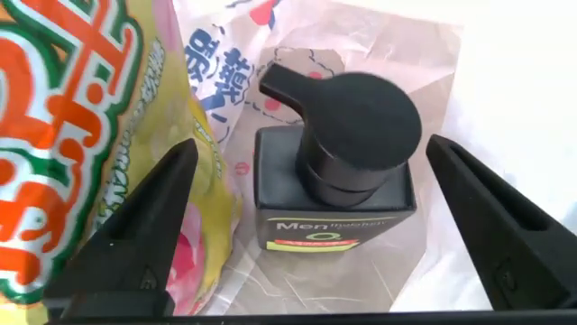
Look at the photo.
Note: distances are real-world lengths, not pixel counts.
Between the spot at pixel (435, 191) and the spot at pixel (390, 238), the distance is 0.050 m.
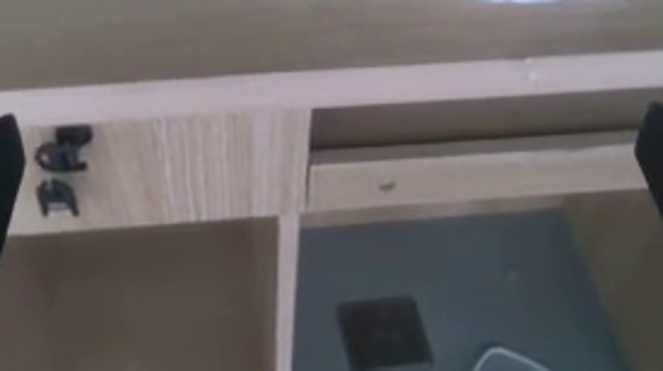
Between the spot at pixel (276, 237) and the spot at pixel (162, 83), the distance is 0.213 m.
